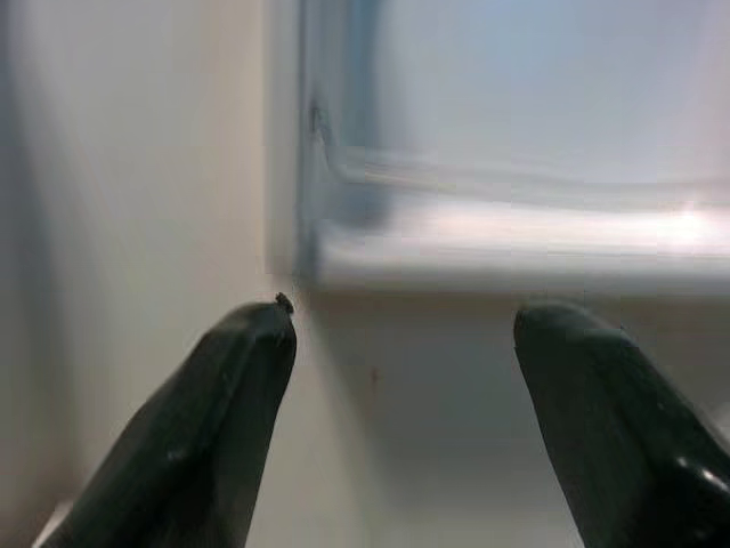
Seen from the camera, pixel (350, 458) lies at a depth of 23.7 centimeters.
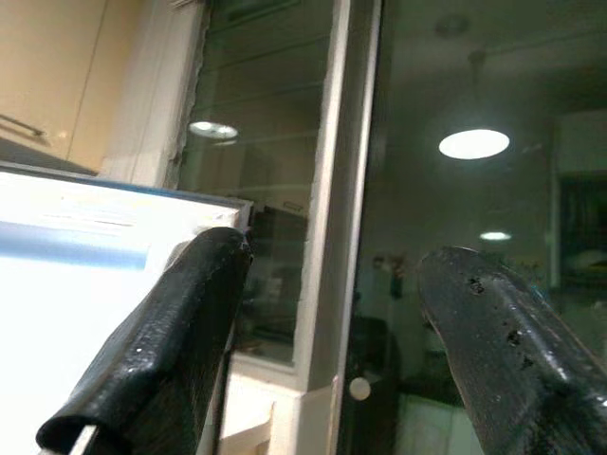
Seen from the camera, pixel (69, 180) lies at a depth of 29.0 centimeters.
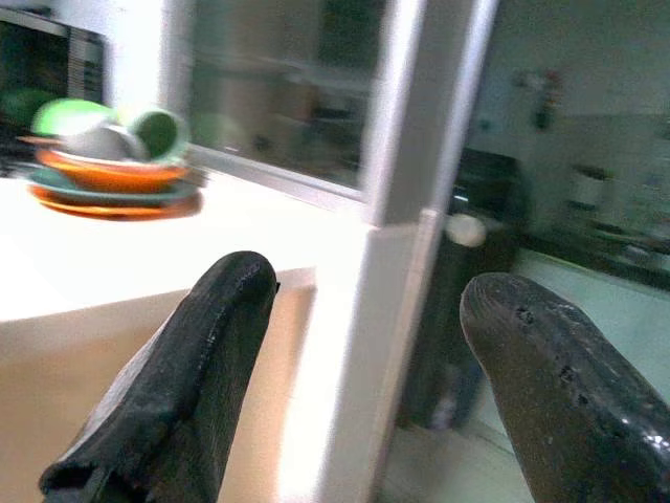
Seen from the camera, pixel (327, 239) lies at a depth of 55.7 centimeters.
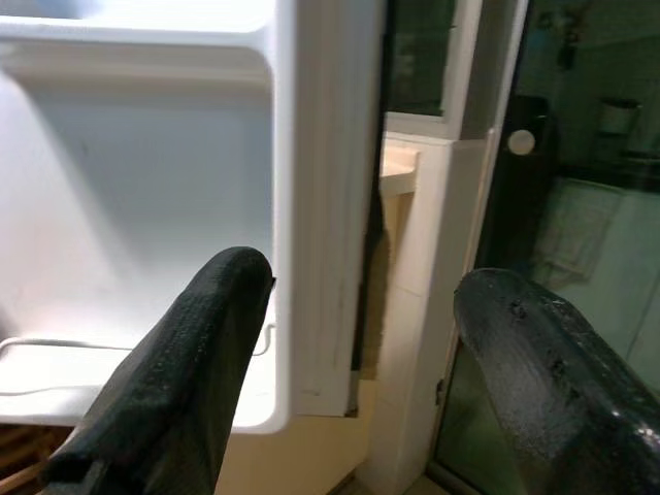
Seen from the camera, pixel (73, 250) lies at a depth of 28.8 centimeters.
